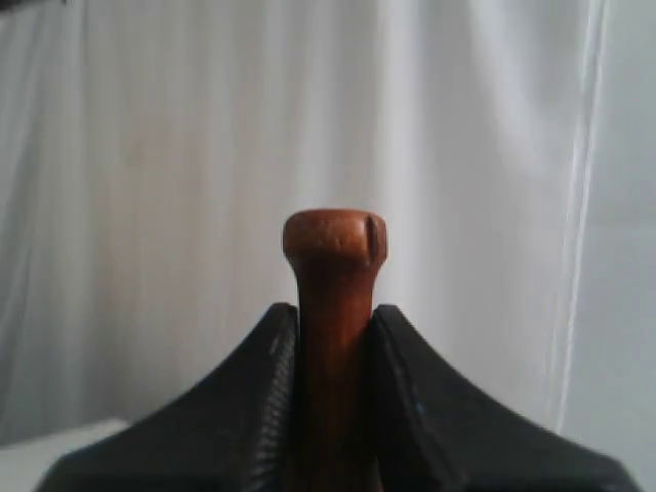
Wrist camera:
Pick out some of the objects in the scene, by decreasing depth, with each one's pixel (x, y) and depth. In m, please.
white curtain: [156, 155]; 1.048 m
white curtain: [610, 383]; 0.568 m

